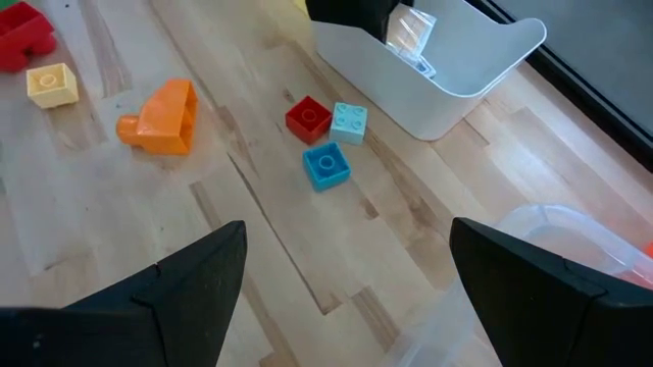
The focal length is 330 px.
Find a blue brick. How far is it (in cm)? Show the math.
Pixel: (324, 161)
Edge pixels: (317, 147), (336, 185)
Span in the image = sqrt((336 - 317)**2 + (185 - 147)**2) = 42 px
True span ~ 3.7 cm
Distance = focal length * true span / span in the image = 330 * 3.7 / 42 = 29.1 cm
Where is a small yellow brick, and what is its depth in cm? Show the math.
Pixel: (51, 80)
Edge pixels: (47, 66), (55, 106)
Span in the image = sqrt((55 - 47)**2 + (106 - 66)**2) = 41 px
True span ~ 3.8 cm
Distance = focal length * true span / span in the image = 330 * 3.8 / 41 = 30.6 cm
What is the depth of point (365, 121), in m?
0.338
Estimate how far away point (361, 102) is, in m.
0.349
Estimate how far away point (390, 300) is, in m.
0.265
